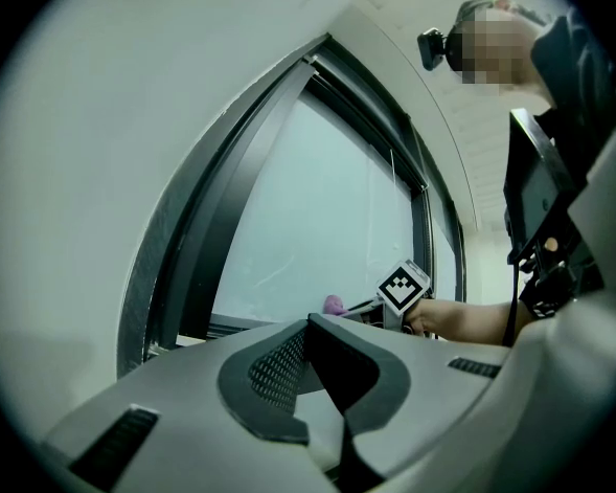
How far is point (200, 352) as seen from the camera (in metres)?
0.06

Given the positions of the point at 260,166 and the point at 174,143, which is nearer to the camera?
the point at 174,143

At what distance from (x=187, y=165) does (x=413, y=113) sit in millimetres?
1775

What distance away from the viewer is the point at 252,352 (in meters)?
0.06

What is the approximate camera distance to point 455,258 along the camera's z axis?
5.239 feet

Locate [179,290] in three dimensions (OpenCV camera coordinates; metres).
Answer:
(-0.143, 0.050, 0.144)

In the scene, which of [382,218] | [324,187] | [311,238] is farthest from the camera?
[382,218]

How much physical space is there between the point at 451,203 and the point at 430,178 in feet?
2.78

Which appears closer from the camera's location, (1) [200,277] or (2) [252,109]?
(1) [200,277]

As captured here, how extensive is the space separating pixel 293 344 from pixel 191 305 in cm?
13.7

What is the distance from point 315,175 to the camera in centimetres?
39.4

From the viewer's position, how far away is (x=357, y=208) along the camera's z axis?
0.48 metres

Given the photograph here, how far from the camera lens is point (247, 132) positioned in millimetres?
210

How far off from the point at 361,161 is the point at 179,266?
2.066ft

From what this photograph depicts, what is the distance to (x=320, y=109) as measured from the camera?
0.46m

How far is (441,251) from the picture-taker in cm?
116.2

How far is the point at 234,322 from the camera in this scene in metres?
0.24

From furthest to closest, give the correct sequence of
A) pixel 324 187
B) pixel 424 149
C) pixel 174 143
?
1. pixel 424 149
2. pixel 324 187
3. pixel 174 143

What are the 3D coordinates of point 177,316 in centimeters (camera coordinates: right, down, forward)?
(-14.4, 7.8, 13.7)

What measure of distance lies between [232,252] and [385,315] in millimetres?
279

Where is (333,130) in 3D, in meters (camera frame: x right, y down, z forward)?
(0.088, -0.407, 0.472)

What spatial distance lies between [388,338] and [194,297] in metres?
0.19

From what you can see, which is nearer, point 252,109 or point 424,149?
point 252,109
